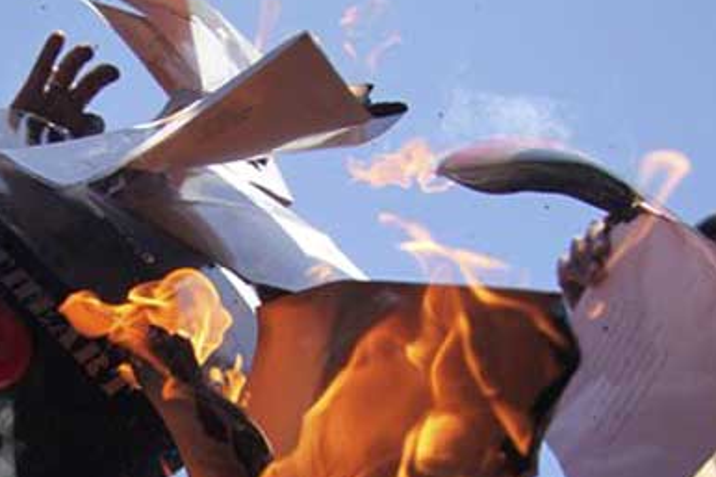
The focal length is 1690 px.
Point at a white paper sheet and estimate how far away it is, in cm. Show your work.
Location: (225, 123)
Opposite edges: (17, 164), (351, 93)
Apparent span = √((351 − 17)² + (164 − 93)²) = 341 px
True span ≈ 19.5 cm
Depth = focal length × true span ÷ apparent span = 1690 × 19.5 ÷ 341 = 96.6 cm
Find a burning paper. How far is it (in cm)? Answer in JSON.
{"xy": [633, 340], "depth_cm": 104.9}
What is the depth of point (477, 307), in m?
0.92
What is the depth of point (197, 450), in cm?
96.3
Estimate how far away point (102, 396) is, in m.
1.03
